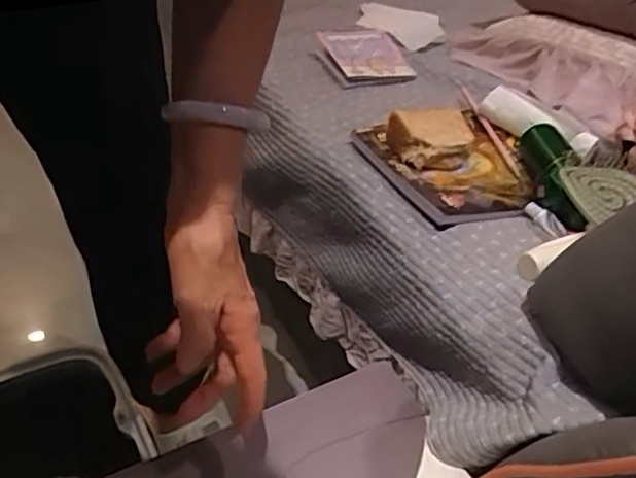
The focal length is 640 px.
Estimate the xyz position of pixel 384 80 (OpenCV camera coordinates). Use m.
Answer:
(0.083, -0.199, 0.801)

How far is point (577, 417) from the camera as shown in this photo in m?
0.45

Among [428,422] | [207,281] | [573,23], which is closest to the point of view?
[207,281]

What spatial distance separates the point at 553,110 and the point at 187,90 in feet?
1.47

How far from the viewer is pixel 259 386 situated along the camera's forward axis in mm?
421

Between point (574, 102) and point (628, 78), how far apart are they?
5.6 centimetres

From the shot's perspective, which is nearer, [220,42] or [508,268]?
[220,42]

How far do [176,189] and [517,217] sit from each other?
34.6cm

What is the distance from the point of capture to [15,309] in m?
1.14

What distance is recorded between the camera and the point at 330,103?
756 mm

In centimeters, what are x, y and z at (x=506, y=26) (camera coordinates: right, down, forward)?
(25.5, -28.7, 86.1)

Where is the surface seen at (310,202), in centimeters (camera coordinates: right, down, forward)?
(-0.9, -4.2, 73.3)

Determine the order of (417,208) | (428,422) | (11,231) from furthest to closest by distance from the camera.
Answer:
(11,231), (417,208), (428,422)

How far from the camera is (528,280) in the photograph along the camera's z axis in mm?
525

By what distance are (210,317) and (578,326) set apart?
254 mm

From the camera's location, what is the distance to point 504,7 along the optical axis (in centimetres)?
144.1

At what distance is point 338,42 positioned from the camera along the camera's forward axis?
81.6 cm

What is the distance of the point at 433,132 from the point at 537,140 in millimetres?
116

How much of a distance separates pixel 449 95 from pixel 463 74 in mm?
53

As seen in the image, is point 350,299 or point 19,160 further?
point 19,160

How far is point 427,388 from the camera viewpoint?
600 mm

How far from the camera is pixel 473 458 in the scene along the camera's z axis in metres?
0.49

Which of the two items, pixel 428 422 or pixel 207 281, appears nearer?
pixel 207 281
